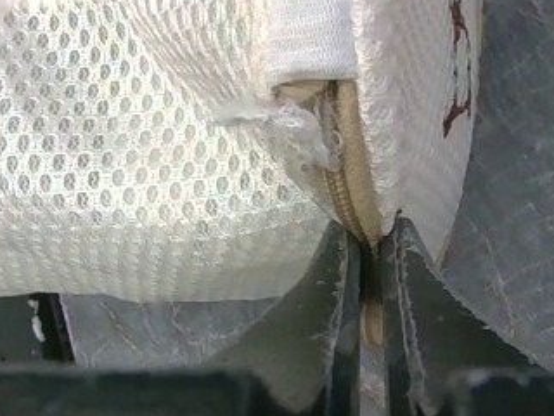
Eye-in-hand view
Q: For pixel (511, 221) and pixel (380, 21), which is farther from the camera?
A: Depth comparison of pixel (511, 221) and pixel (380, 21): the farther is pixel (511, 221).
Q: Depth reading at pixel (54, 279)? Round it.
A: The camera is separated from pixel (54, 279) by 7 inches.
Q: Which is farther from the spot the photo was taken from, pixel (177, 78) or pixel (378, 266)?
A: Comparing pixel (378, 266) and pixel (177, 78), the more distant object is pixel (177, 78).
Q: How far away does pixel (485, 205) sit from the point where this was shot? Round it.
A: The depth of pixel (485, 205) is 11 inches.
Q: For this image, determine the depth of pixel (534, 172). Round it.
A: The z-distance from the camera to pixel (534, 172) is 11 inches.
